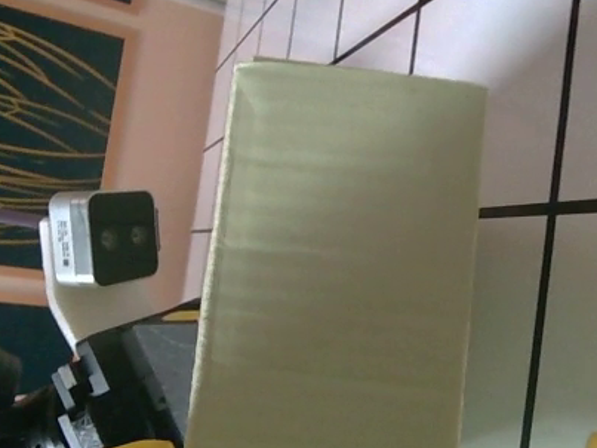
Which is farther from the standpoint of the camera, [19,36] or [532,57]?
[19,36]

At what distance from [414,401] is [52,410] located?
246 mm

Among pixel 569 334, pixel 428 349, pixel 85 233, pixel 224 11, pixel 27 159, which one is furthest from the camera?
pixel 224 11

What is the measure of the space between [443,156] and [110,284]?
21.9 centimetres

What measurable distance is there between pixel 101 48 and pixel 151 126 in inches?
4.42

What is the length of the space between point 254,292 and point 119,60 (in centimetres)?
76.6

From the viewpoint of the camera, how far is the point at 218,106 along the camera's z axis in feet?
2.304

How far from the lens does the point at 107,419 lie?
0.241 metres

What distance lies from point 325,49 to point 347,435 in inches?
13.25

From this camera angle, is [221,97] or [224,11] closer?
[221,97]

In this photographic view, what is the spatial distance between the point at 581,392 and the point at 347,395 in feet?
0.328

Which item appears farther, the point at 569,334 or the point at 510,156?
the point at 510,156

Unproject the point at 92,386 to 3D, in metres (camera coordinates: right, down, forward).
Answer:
(-0.083, 0.066, 0.245)

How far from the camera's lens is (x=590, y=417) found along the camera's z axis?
14.3 centimetres

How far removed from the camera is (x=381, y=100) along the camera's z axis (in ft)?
0.275

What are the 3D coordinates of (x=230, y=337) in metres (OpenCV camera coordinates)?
(-0.009, 0.016, 0.082)

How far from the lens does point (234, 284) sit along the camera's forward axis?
0.083 metres

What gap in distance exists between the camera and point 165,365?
24.1 cm

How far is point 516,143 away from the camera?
0.622 feet

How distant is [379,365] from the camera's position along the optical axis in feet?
0.260

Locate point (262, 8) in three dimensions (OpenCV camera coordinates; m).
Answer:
(-0.032, -0.203, 0.567)

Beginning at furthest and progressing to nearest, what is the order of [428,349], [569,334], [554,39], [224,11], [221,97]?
[224,11] > [221,97] > [554,39] > [569,334] > [428,349]

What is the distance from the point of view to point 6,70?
0.744m
